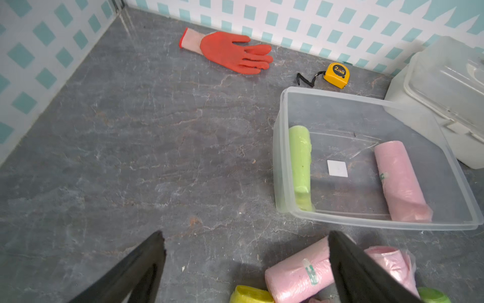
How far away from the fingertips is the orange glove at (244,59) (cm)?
41 cm
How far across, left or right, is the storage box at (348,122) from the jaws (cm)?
right: 22 cm
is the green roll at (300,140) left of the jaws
nope
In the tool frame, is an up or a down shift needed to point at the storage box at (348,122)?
down
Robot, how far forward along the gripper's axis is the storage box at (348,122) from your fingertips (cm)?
28 cm
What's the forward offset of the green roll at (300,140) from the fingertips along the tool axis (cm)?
21 cm
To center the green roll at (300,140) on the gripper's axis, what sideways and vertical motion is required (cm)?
right: 10 cm, then down: 4 cm
